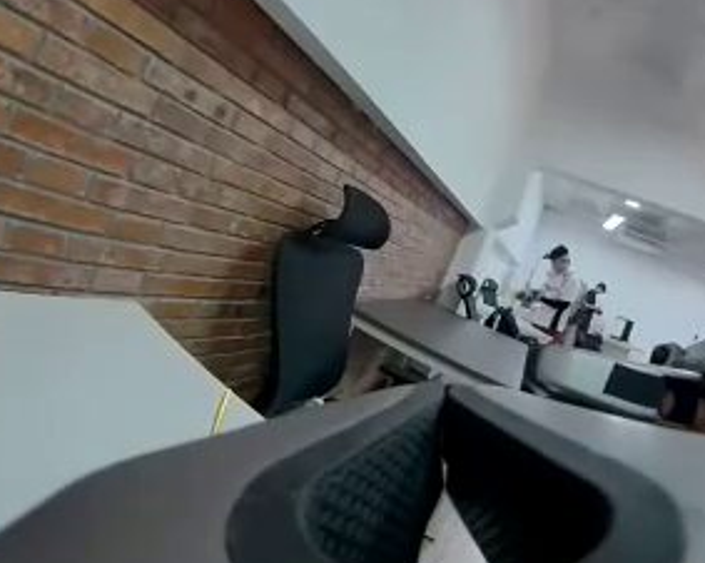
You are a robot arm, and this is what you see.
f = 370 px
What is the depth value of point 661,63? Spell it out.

One hundred ninety-nine centimetres.

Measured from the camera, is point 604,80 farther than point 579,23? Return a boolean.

True

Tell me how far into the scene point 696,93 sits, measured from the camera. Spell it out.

Two hundred five centimetres.

